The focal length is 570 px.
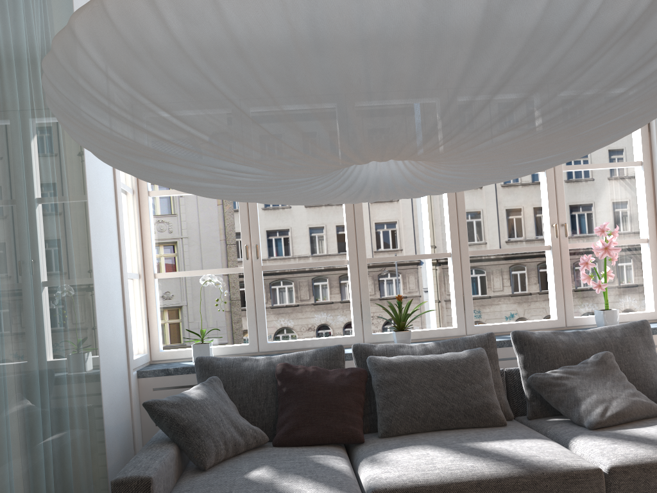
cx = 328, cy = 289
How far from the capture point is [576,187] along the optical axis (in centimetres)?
4903

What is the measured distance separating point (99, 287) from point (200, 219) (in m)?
59.2

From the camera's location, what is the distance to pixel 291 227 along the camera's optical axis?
59.9 meters

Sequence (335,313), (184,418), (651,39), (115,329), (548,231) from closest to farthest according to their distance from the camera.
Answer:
(651,39) → (184,418) → (115,329) → (548,231) → (335,313)

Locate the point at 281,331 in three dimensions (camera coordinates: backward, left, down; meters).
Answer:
(-59.78, 4.97, 4.46)

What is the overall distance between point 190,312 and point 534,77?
61150mm

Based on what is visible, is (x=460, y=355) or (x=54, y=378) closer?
(x=54, y=378)

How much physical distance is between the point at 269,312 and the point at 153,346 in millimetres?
56768

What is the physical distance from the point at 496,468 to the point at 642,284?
50981 mm

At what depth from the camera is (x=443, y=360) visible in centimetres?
301

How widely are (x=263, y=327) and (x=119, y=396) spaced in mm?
1033

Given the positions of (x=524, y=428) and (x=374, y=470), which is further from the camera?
(x=524, y=428)

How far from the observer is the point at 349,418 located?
2.82 meters

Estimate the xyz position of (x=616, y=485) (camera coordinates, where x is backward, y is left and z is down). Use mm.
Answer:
(-2259, -1148, 782)

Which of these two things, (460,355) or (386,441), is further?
(460,355)

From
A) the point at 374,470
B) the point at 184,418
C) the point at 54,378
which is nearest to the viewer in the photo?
the point at 54,378

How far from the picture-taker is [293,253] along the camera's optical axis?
5986 centimetres

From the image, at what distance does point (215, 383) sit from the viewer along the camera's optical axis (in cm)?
292

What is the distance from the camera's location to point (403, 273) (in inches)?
2242

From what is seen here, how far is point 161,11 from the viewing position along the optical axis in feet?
2.52

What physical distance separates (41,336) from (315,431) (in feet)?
4.32

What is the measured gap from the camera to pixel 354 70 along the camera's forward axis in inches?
32.2

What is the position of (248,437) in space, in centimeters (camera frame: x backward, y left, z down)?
(-274, 39, 71)
